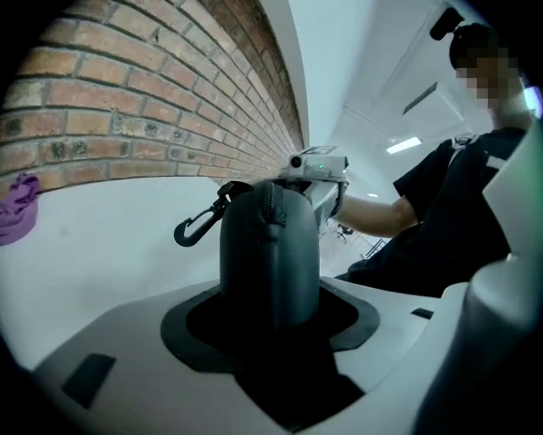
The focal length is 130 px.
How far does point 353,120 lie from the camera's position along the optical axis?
231.0cm

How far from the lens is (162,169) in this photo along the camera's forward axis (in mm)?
351

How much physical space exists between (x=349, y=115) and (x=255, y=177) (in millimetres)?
3059

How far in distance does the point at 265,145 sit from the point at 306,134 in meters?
0.693

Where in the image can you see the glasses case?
[270, 254]

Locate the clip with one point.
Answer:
(194,225)

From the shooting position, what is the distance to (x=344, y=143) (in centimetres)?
335.0

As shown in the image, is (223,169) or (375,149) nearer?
(223,169)

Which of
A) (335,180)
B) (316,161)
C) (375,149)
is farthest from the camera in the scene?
(375,149)

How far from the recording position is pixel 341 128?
2939 mm

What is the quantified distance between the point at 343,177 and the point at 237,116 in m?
0.581

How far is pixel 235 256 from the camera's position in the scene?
7.4 cm

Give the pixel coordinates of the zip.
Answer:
(270,204)

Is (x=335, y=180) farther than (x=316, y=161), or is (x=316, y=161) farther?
(x=316, y=161)

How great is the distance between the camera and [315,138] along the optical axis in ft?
5.095

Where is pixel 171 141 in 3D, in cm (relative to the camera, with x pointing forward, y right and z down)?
(32.1, -31.8, -24.6)

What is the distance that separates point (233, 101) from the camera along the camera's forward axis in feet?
1.348

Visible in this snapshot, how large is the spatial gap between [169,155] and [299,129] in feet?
4.560

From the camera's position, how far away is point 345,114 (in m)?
2.262

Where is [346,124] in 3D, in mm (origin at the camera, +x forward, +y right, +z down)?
(2637, 2031, -2441)
